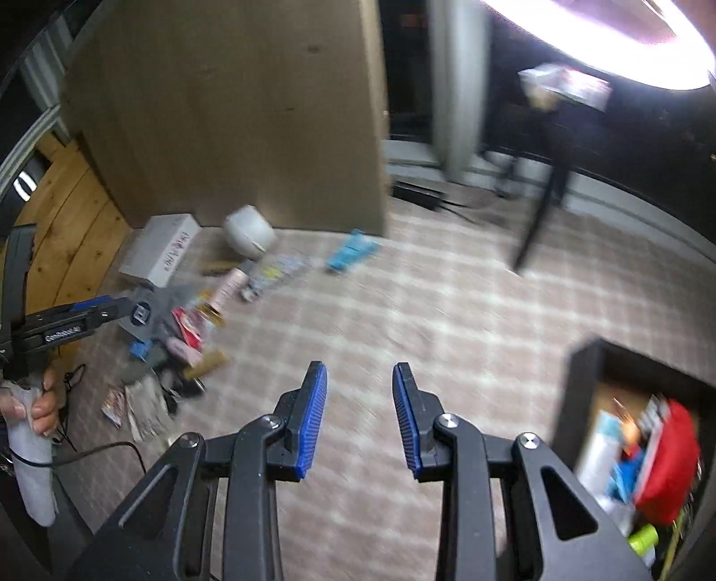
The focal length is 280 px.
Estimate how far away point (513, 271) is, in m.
0.252
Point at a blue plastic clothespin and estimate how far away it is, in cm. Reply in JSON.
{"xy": [359, 246], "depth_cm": 28.5}
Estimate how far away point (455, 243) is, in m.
0.278
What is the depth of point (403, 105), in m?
0.291
